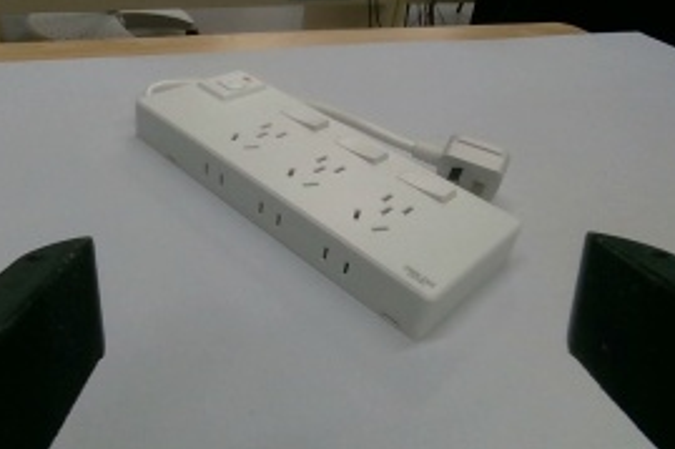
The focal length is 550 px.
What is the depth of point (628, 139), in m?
0.415
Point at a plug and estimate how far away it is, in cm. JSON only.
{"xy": [473, 159], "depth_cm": 30.1}
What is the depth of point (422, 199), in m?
0.276
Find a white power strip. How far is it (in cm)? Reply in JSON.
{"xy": [400, 234], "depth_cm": 25.1}
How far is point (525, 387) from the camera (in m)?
0.220
